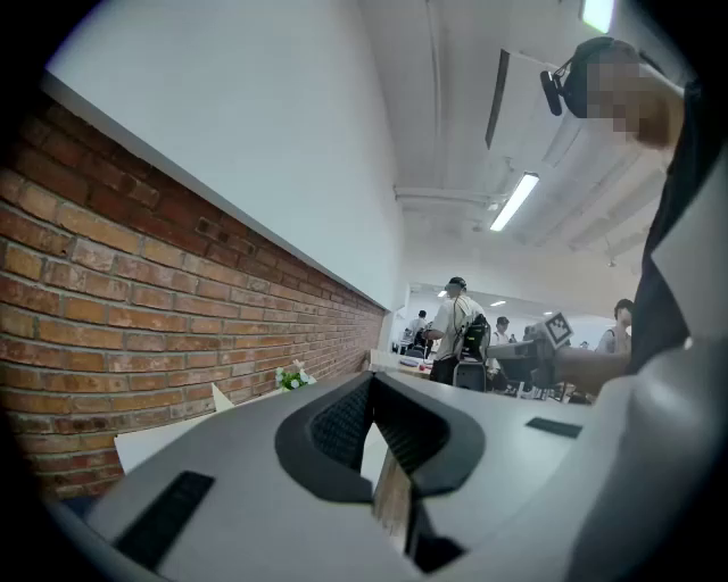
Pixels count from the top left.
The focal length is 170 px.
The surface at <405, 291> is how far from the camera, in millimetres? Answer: Close to 3508 millimetres.
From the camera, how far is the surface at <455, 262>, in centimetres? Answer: I'd estimate 326.4 centimetres.
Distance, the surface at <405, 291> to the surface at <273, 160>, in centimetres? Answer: Roughly 331.6 centimetres in a straight line.
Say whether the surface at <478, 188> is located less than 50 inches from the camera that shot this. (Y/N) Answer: N
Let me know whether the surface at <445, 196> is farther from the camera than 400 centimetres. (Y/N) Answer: N
